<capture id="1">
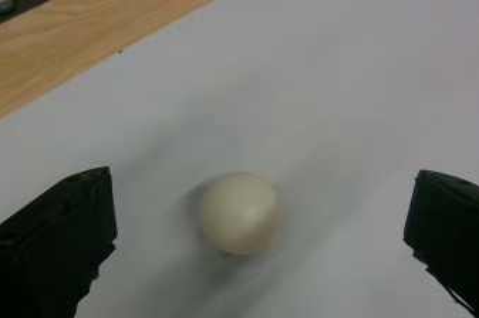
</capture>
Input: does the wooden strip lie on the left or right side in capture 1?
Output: left
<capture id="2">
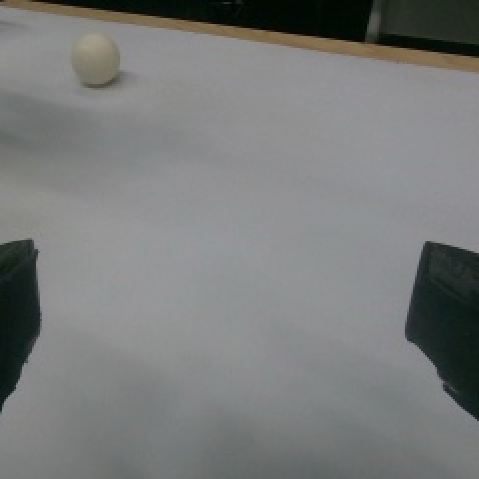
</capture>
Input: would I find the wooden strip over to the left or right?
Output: right
